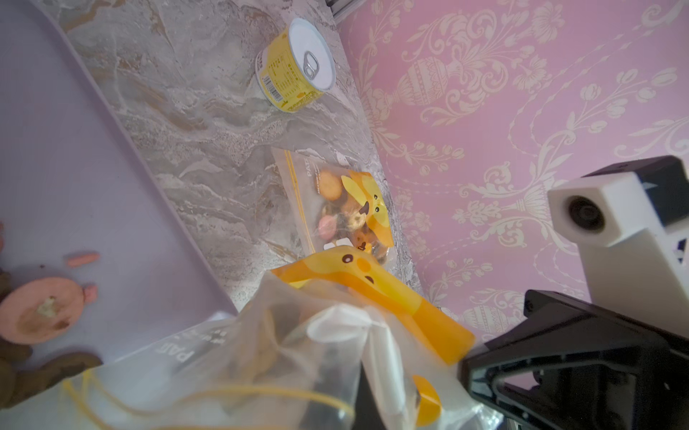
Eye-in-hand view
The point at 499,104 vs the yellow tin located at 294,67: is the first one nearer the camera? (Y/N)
N.
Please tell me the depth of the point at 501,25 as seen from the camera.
40.3 cm.
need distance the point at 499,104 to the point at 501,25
11.6 cm.
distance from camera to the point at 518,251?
52.3 cm.
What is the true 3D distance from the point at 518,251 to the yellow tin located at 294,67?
55.5 cm.
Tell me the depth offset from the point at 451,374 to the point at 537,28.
25.7 cm.
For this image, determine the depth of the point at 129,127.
17.7 cm.
